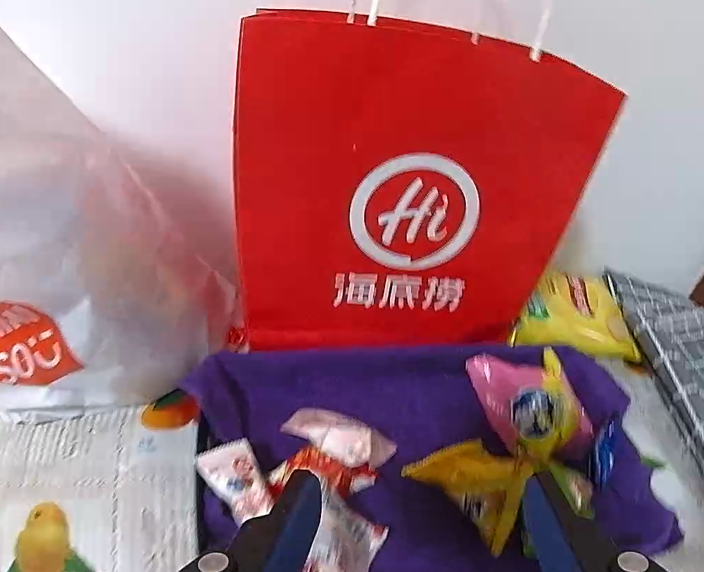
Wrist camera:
From this vantage point, how far off is the yellow packet seen at (478,479)? In cm, please.
23.8cm.
i need the depth for the surface at (650,361)
In cm, please.
37.3cm.
Guess how far the yellow chip bag seen at (576,311) is from the lens. In cm, please.
40.2cm.
Please report how much more distance separates the camera from the purple cloth seen at (429,388) than from the surface at (119,398). In cm, please.
5.9cm.
Depth reading at the red paper bag seen at (409,179)? In cm, please.
25.5cm.
Tell me if the surface at (302,532) is nearer to the camera than 4cm. Return a boolean.
False
